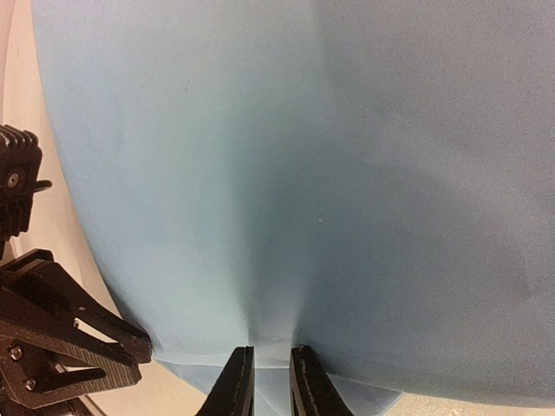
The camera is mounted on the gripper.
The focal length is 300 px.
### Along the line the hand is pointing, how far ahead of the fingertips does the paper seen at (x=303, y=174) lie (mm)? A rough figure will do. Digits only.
14

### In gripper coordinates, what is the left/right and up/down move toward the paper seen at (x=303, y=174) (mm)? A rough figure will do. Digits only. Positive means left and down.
(-7, -60)

